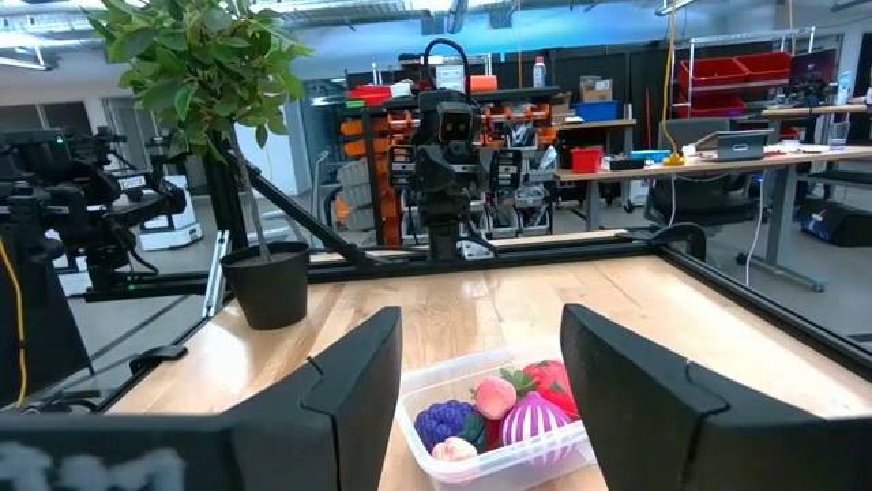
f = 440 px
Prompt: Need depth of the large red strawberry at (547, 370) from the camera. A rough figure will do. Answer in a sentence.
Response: Measured from the camera, the large red strawberry at (547, 370) is 35 cm away.

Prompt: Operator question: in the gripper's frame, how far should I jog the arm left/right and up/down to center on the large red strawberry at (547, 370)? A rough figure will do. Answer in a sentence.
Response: The sideways and vertical offset from the gripper's axis to the large red strawberry at (547, 370) is 8 cm right and 16 cm down.

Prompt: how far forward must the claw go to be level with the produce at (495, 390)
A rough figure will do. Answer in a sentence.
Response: Along the gripper's pointing direction, the produce at (495, 390) lies ahead of the fingertips by 17 cm.

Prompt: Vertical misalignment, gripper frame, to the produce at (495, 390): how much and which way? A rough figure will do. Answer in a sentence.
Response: The end-effector-frame vertical offset from the gripper line to the produce at (495, 390) comes out to 15 cm down.

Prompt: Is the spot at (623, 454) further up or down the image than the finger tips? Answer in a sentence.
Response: The spot at (623, 454) is further down in the image.

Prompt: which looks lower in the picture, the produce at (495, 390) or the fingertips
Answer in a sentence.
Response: In the picture, the produce at (495, 390) appears lower than the fingertips.

